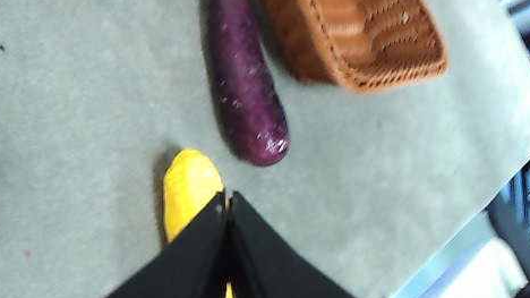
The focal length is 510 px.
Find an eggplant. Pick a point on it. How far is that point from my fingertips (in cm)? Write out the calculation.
Where the fingertips would meet: at (226, 208), depth ≈ 13.3 cm
Eggplant: at (247, 99), depth ≈ 34.8 cm
Ahead = object depth − fingertip depth = 34.8 − 13.3 = 21.5 cm
Right of the fingertips ≈ 1.4 cm
Down from the fingertips ≈ -3.1 cm
Total distance = √(ahead² + right² + down²) = √(21.5² + 1.4² + (-3.1)²) = 21.8 cm
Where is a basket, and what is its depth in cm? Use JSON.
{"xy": [350, 19], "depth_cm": 51.4}
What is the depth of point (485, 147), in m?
0.618
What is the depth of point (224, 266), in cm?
11.3
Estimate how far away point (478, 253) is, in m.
0.531
